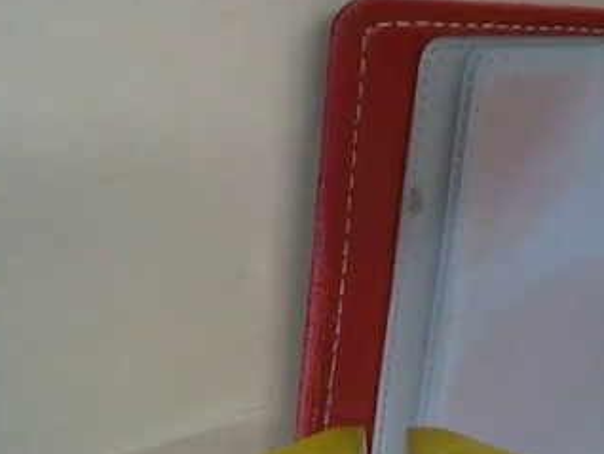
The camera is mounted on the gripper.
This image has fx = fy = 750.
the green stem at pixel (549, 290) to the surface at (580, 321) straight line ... No green stem visible.
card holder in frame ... True.
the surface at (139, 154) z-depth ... 9 centimetres.
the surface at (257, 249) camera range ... 10 centimetres.
